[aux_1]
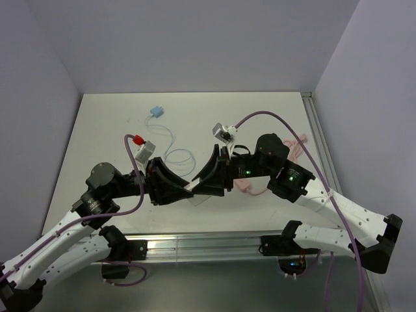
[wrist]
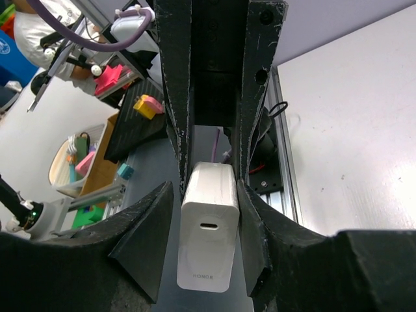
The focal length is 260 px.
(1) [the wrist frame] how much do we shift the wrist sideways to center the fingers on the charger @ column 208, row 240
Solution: Right by 0.3cm
